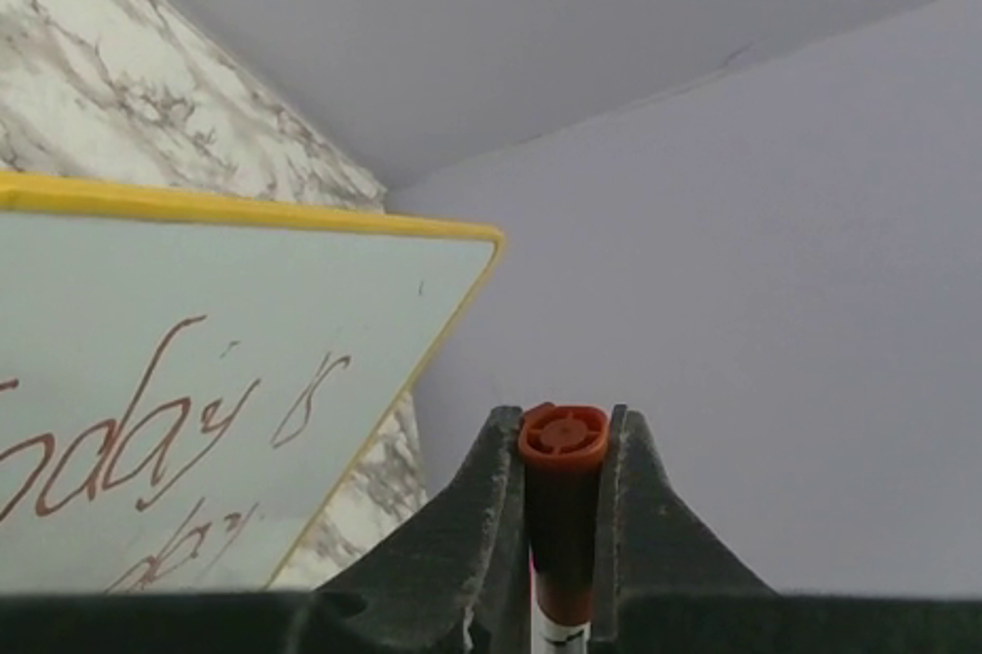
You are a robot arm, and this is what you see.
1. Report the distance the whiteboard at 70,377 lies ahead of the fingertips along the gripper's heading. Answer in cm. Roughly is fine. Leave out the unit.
5
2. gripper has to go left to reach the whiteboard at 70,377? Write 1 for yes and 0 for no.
1
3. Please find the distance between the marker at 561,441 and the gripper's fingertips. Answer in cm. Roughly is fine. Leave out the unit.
2
